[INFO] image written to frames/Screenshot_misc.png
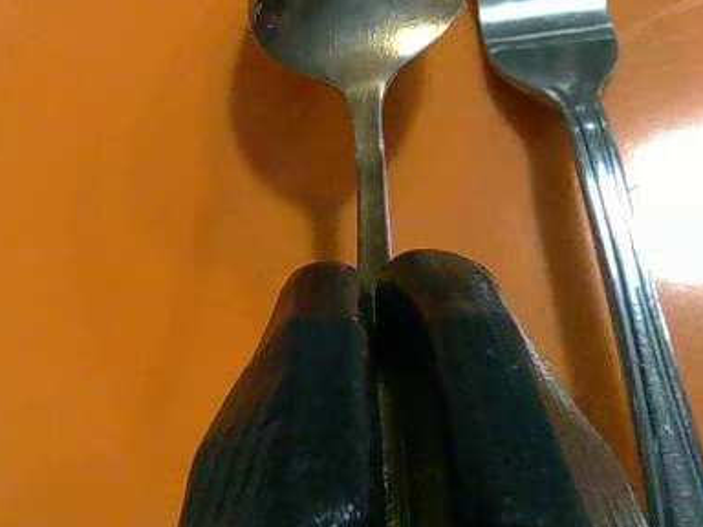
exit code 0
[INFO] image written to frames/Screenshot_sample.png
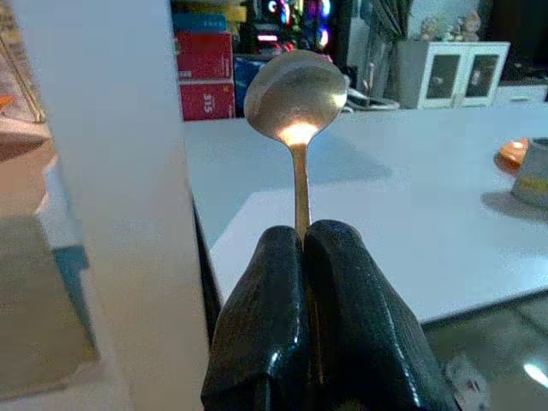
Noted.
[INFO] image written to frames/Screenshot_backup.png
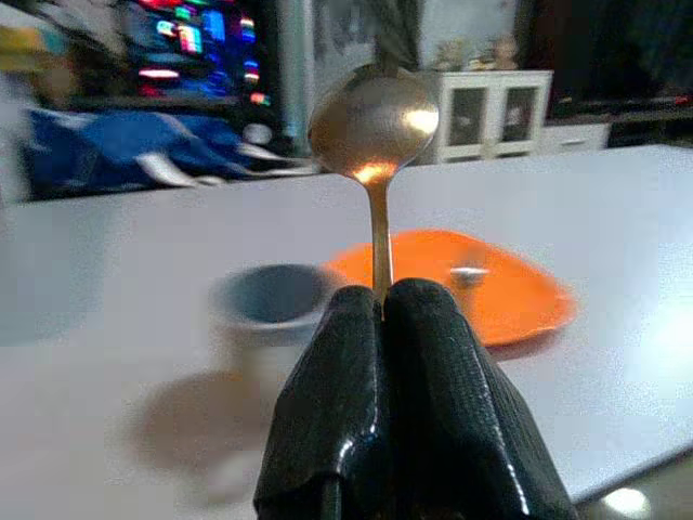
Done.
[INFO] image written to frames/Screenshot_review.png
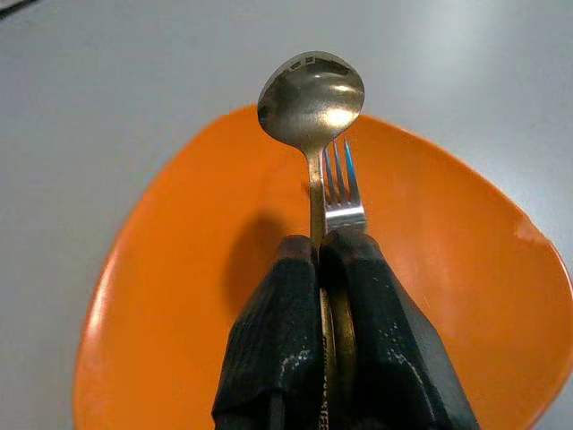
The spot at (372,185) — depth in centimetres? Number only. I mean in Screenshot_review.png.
20.8

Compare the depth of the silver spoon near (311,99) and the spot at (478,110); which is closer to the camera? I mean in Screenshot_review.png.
silver spoon near (311,99)

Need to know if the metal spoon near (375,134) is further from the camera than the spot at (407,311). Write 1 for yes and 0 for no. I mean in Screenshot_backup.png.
1

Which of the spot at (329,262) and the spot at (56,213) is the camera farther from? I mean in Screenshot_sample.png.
spot at (56,213)

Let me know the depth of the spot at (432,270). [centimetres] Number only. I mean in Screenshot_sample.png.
33.3

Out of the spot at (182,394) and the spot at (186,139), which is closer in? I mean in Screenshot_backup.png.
spot at (182,394)

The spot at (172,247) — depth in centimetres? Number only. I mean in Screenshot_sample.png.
31.3

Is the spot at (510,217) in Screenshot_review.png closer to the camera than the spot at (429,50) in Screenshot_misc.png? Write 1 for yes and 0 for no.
0

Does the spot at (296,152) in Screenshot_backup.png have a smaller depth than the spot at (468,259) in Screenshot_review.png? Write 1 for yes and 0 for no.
0

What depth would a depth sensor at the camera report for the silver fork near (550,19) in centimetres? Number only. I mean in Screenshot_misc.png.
13.3

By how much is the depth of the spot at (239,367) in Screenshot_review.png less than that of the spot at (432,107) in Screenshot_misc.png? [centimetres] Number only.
7.3

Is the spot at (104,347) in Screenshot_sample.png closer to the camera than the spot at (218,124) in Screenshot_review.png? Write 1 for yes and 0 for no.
0

